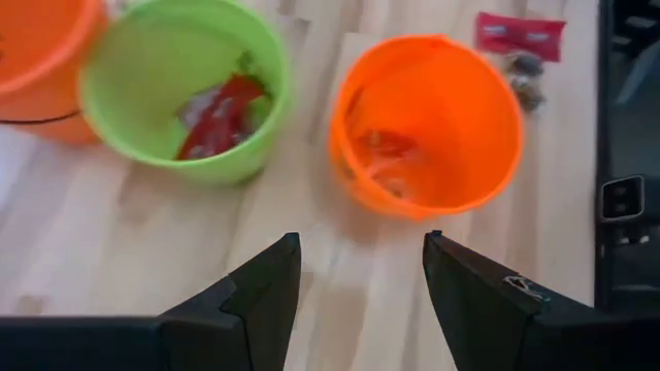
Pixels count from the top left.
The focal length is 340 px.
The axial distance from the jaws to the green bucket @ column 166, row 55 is 9 inches.
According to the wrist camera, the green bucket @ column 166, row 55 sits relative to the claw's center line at 3 inches up.
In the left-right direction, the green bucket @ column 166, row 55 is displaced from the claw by 6 inches to the left.
